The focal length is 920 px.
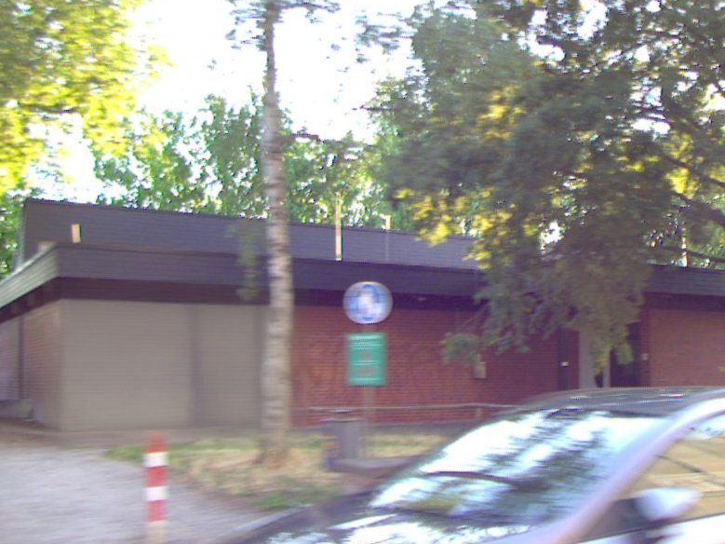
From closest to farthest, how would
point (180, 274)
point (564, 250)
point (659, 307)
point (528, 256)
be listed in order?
point (564, 250)
point (528, 256)
point (180, 274)
point (659, 307)

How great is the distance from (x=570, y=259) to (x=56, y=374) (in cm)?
1121

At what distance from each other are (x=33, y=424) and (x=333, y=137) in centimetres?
994

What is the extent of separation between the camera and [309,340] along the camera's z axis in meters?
22.4

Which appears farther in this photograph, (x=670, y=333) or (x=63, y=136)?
(x=670, y=333)

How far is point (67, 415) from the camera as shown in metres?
19.7

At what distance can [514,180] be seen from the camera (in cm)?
1586

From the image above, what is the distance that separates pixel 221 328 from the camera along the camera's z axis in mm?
21785

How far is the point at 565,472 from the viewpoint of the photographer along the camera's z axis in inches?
187

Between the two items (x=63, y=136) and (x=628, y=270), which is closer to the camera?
(x=628, y=270)

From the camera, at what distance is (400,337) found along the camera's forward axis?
23656mm

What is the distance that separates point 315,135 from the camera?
12450mm

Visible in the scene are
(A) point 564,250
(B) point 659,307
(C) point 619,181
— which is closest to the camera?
(C) point 619,181

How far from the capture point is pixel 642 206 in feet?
46.7

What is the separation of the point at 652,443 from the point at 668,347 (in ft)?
71.8

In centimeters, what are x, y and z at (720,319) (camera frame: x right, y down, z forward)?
(999, 127, 2499)

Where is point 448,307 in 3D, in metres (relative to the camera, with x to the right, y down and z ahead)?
(2.29, 0.93, 24.38)

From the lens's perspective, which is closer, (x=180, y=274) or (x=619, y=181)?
(x=619, y=181)

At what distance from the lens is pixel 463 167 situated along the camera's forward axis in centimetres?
1983

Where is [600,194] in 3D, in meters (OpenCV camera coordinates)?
(3.80, -1.18, 14.53)

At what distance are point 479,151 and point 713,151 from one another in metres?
5.20

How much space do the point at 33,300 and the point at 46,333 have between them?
426 centimetres

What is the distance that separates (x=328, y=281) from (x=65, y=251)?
19.3ft
